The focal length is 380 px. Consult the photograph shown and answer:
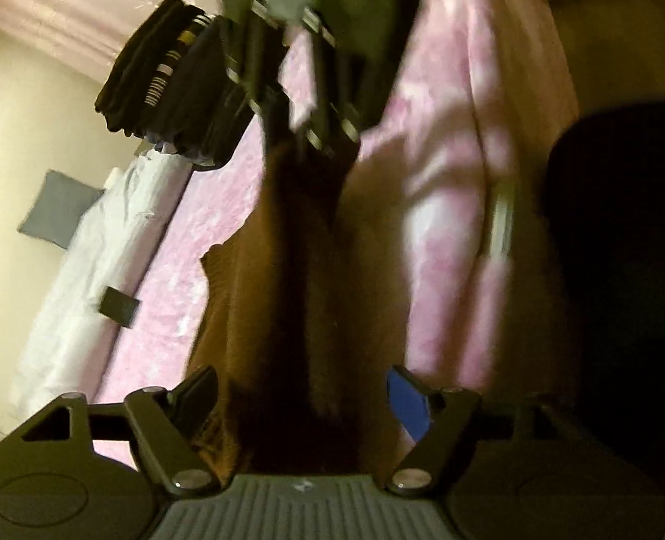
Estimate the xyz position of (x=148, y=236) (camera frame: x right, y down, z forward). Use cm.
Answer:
(-48.4, -9.3, 91.3)

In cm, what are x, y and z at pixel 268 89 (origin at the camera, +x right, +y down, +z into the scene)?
(-3.5, -10.4, 19.7)

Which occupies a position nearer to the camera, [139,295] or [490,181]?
[490,181]

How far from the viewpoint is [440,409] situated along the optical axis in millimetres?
93

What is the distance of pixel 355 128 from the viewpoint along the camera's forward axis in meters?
0.152

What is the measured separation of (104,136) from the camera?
1.858 metres

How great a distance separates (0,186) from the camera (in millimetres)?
1438

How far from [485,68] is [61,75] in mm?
2477

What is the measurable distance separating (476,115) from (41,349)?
1.580 meters

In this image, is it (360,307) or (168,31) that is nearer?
(360,307)

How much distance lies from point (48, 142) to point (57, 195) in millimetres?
392

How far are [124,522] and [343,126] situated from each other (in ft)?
0.522

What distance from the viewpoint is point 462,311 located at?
0.171 meters

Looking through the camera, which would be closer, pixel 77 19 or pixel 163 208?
pixel 163 208

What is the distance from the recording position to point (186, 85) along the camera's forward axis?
70.2 centimetres

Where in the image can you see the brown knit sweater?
(289, 282)

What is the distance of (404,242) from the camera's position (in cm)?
20.5

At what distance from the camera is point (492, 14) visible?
26.0 cm
